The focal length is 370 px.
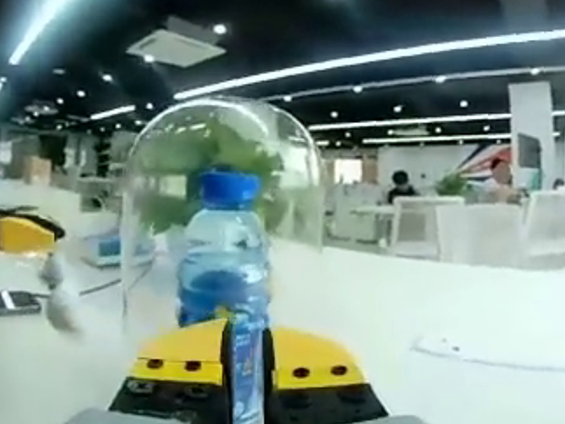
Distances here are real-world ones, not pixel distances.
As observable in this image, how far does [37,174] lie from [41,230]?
3767 millimetres

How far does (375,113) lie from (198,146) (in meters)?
5.691

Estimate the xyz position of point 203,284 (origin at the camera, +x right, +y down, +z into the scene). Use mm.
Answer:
(-51, 49, 240)

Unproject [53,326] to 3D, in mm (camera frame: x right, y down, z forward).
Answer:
(-302, 171, 419)

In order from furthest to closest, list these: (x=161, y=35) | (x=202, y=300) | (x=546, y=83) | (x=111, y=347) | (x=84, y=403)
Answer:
1. (x=546, y=83)
2. (x=161, y=35)
3. (x=111, y=347)
4. (x=84, y=403)
5. (x=202, y=300)

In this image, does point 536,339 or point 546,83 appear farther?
point 546,83

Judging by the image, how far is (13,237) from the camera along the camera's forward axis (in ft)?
0.791

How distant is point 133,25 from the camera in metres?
3.432

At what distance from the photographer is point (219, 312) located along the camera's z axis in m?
0.236

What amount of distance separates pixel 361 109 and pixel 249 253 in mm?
5692

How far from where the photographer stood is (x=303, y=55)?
4.141 meters

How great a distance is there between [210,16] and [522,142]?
371.2cm

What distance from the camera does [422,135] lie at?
538.6 cm

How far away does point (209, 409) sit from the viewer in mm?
71

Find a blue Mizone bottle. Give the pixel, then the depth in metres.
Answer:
(223,284), 0.239 metres

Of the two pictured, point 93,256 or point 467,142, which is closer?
point 93,256

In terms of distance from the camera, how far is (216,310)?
0.237 metres

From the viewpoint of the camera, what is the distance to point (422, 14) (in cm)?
312.4

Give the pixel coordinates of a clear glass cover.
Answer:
(284, 174)
